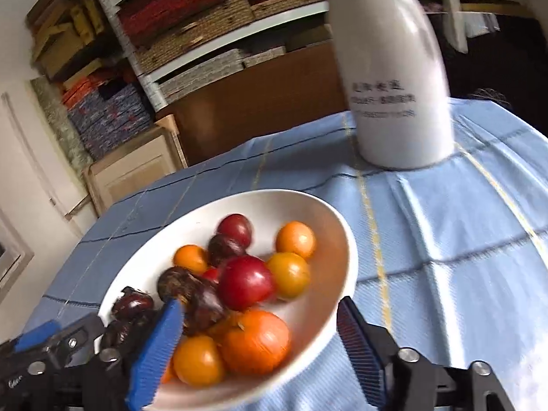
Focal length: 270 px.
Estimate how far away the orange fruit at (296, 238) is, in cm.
22.8
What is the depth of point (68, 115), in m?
1.211
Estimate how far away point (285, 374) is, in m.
0.134
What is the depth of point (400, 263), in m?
0.205
